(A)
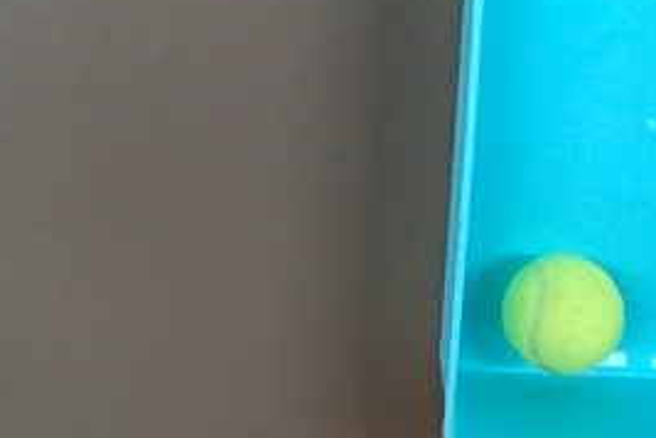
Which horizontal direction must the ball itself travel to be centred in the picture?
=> left
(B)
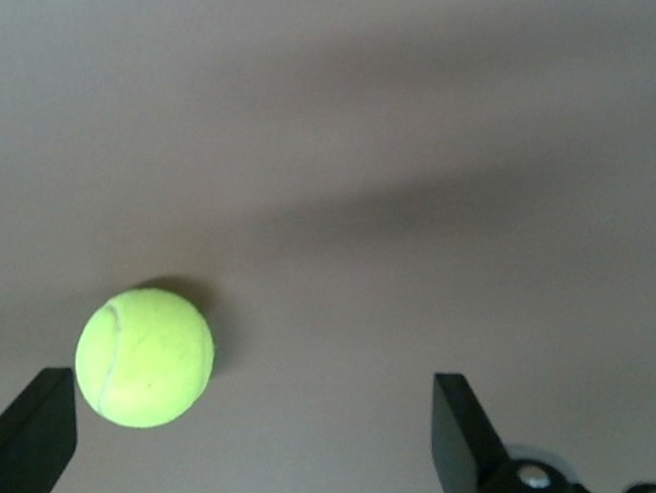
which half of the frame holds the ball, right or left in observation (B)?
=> left
